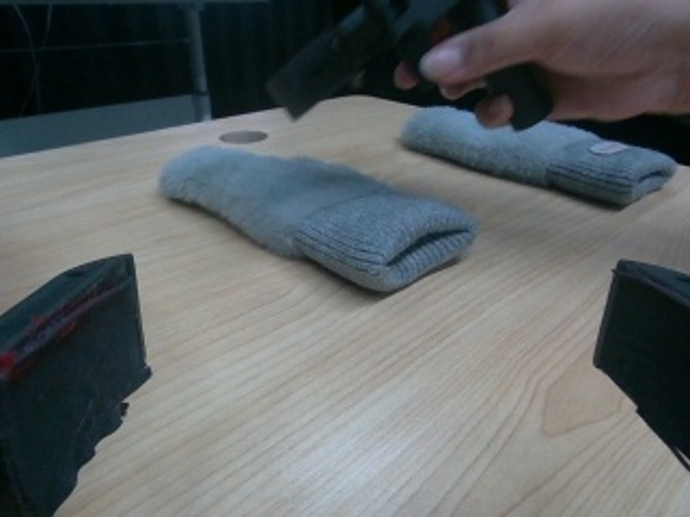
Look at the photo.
Prompt: camera to the spot at column 566, row 22 distance pls
a. 6.2 centimetres b. 21.0 centimetres c. 11.4 centimetres
Response: b

Prompt: Quick one: depth of the spot at column 300, row 378?
a. 18.5 centimetres b. 11.5 centimetres
Response: a

Prompt: Estimate the distance between the camera and the spot at column 622, row 231.
a. 8.5 centimetres b. 30.8 centimetres c. 16.2 centimetres
Response: b

Prompt: Give me the depth of the spot at column 132, row 171.
a. 38.8 centimetres b. 20.7 centimetres
Response: a

Prompt: Which object lies further away from the lens, the spot at column 628, row 459 or the spot at column 244, row 298?
a. the spot at column 628, row 459 b. the spot at column 244, row 298
Response: b

Prompt: How far back from the lens is the spot at column 563, row 451?
a. 1.5 centimetres b. 7.3 centimetres c. 3.4 centimetres d. 15.9 centimetres
Response: d

